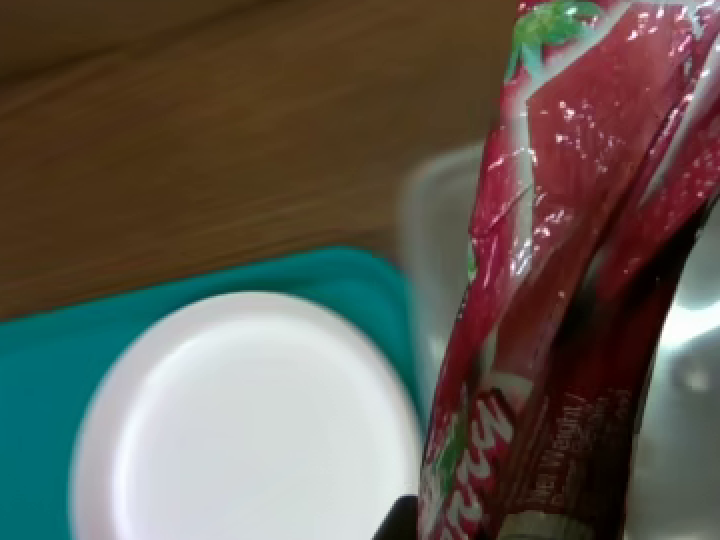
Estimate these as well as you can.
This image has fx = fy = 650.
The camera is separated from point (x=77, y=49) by 433 mm.
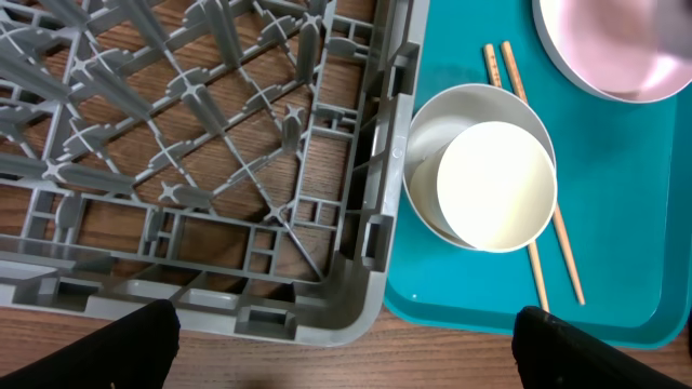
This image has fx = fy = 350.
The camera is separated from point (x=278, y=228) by 254 mm.
